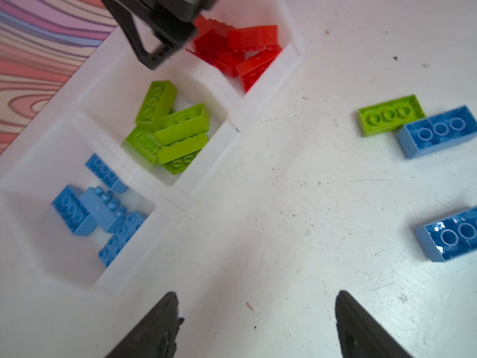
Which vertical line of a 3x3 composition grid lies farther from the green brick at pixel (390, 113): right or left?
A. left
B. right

A

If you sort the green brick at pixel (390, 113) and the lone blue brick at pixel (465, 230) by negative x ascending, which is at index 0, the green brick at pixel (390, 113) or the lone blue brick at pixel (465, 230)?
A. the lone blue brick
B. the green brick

A

